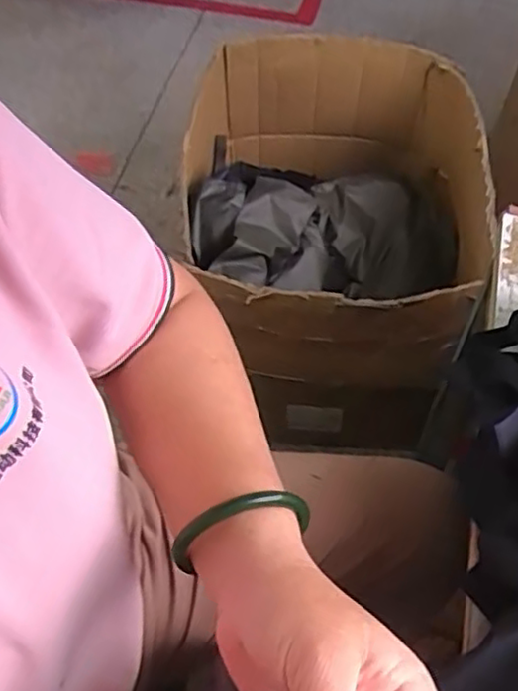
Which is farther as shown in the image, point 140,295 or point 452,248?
point 452,248

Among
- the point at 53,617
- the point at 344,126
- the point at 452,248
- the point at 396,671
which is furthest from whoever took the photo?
the point at 344,126

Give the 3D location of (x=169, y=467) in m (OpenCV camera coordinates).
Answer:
(-0.048, 0.066, 0.360)

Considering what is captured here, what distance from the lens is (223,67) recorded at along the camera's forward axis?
1189 millimetres

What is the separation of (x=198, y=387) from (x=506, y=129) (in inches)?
48.91

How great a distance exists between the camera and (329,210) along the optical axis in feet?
3.988

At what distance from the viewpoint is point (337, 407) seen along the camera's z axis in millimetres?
1099

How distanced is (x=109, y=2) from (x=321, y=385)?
5.385 feet

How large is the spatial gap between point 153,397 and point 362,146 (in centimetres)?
110.1

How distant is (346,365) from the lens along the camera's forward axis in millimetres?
1018

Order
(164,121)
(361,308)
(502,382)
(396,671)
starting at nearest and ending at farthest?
(396,671)
(502,382)
(361,308)
(164,121)

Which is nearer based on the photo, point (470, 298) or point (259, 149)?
point (470, 298)

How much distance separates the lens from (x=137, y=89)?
2.056 m

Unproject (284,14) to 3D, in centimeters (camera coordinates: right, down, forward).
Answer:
(7.4, -94.0, 194.5)

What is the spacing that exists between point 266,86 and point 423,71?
0.283 meters

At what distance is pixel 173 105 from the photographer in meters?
2.017

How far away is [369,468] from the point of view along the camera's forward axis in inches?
24.69

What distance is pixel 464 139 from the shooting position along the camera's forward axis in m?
1.210

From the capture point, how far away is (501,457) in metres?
0.457

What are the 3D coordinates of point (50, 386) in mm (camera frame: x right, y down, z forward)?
(-100, 20, 322)

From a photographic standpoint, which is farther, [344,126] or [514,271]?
[344,126]

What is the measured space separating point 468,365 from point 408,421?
1.991 ft

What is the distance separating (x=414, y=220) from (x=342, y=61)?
1.023 ft
